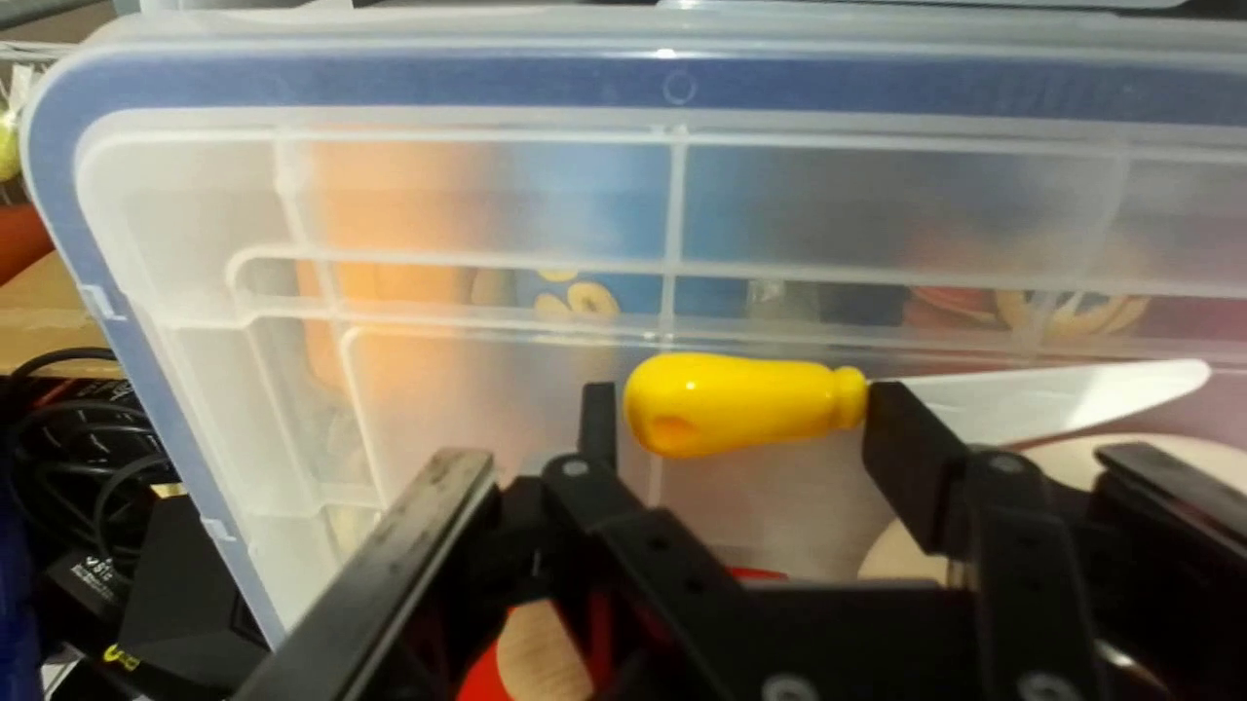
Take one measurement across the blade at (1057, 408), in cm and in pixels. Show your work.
True size ≈ 1.6 cm
Opposite edges: (1054, 368), (1059, 434)
Size in pixels = √((1059 − 1054)² + (434 − 368)²) = 66 px
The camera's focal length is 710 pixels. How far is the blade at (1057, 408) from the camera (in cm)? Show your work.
Depth = focal length × true size ÷ size in pixels = 710 × 1.6 ÷ 66 = 17.2 cm
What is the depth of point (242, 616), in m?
0.356
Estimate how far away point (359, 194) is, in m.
0.156
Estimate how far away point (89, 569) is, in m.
0.402
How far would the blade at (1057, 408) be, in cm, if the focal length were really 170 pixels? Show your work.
Depth = focal length × true size ÷ size in pixels = 170 × 1.6 ÷ 66 = 4.1 cm
